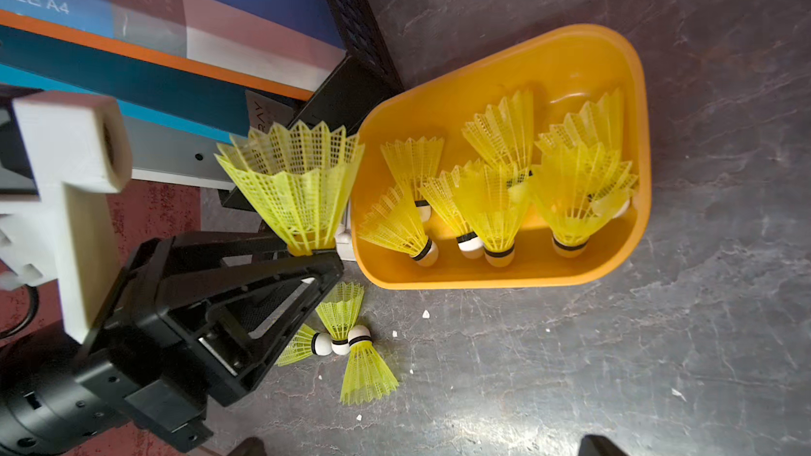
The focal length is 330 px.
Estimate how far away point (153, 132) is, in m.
0.359
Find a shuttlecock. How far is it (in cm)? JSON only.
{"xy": [296, 191], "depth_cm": 14.5}
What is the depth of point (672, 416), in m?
0.242
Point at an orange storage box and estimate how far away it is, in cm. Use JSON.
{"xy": [578, 61], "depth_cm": 23.8}
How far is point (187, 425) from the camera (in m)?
0.148
